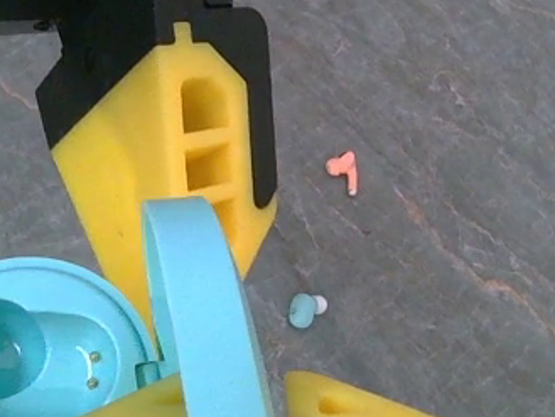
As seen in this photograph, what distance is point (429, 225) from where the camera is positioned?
487mm

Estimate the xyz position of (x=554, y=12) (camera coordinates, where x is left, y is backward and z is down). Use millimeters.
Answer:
(-274, -640, -194)

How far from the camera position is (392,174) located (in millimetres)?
500

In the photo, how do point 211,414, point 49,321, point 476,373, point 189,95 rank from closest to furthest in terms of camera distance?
point 211,414 → point 49,321 → point 189,95 → point 476,373

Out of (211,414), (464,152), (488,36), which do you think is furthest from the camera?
(488,36)

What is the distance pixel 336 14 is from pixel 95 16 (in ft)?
1.519

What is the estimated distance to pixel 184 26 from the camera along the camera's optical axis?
0.120 metres

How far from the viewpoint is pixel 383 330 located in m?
0.440

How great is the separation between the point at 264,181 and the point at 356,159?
0.365 metres

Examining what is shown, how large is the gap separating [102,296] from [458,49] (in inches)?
21.09

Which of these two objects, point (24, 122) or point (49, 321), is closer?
point (49, 321)

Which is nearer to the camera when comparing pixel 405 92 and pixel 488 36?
pixel 405 92

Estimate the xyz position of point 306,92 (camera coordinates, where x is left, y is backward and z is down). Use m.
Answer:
(-0.023, -0.516, -0.093)

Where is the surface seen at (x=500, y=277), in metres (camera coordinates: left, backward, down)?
(-0.160, -0.480, 0.049)

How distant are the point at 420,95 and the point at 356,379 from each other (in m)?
0.245

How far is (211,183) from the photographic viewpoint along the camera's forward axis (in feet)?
0.433

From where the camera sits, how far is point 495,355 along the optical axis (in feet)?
1.480

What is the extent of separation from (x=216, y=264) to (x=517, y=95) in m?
0.552

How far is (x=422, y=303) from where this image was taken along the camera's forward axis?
0.456 meters

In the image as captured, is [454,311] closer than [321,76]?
Yes

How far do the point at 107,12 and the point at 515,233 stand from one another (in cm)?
43.5

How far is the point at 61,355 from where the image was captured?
0.105 meters

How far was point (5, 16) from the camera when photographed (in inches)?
4.93
